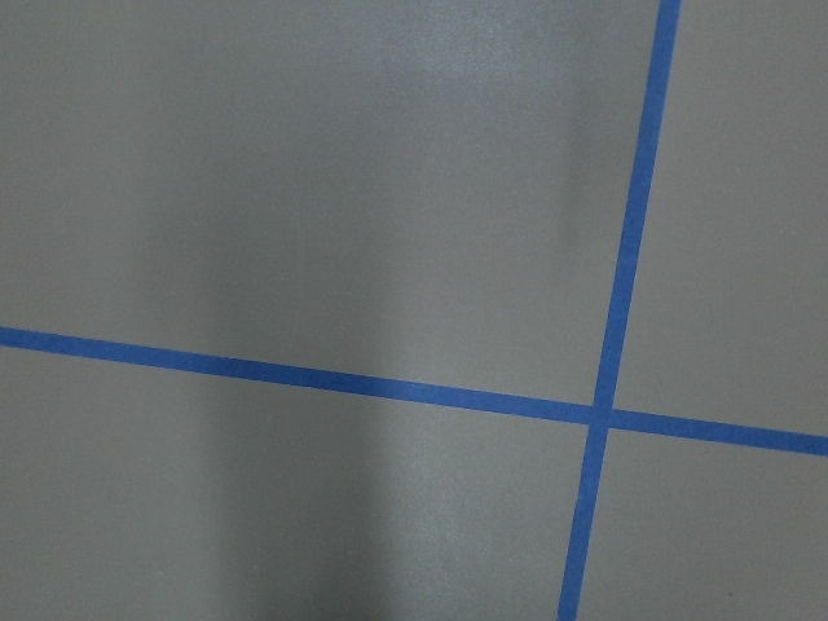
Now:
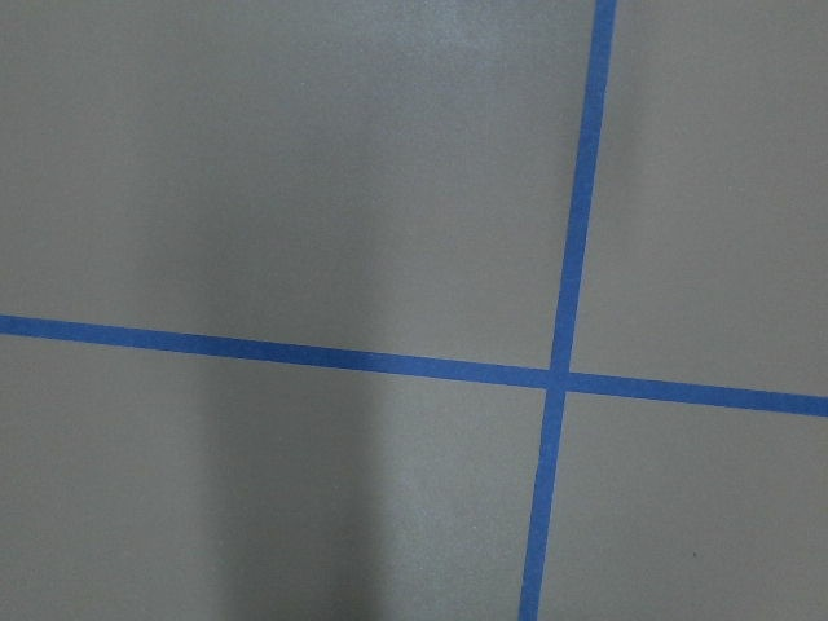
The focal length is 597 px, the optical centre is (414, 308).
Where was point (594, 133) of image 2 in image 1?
[647, 170]
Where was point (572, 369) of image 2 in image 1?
[615, 406]
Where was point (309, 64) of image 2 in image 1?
[361, 91]
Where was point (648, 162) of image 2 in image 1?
[701, 201]
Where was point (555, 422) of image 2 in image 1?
[596, 458]
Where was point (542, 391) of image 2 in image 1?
[584, 426]
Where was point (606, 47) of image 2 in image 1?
[663, 83]
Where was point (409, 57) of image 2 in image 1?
[462, 88]
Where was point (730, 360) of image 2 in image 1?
[775, 402]
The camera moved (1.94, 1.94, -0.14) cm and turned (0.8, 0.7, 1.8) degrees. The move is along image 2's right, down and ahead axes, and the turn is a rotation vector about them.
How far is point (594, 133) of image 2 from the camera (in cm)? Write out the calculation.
Match in image 1: (647, 170)
Lens distortion: small
Corrected for the turn = (647, 170) rotated by (-0.8, -0.7, -1.8) degrees = (634, 172)
Shift in x = 634 − 594 = 40 px
Pixels from centre = 634 − 414 = 220 px
Depth = (focal length × move right − pixels from centre × move ahead) ÷ shift = (597 × 1.94 − 220 × (-0.14)) ÷ 40 = (1158.18 − (-30.8)) ÷ 40 = 1188.98 ÷ 40 = 29.7 cm
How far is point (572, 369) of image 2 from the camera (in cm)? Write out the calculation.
Match in image 1: (615, 406)
Lens distortion: small
Corrected for the turn = (615, 406) rotated by (-0.8, -0.7, -1.8) degrees = (610, 408)
Shift in y = 408 − 369 = 39 px
Pixels from centre = 408 − 308 = 100 px
Depth = (focal length × move down − pixels from centre × move ahead) ÷ shift = (597 × 1.94 − 100 × (-0.14)) ÷ 39 = (1158.18 − (-14)) ÷ 39 = 1172.18 ÷ 39 = 30.1 cm
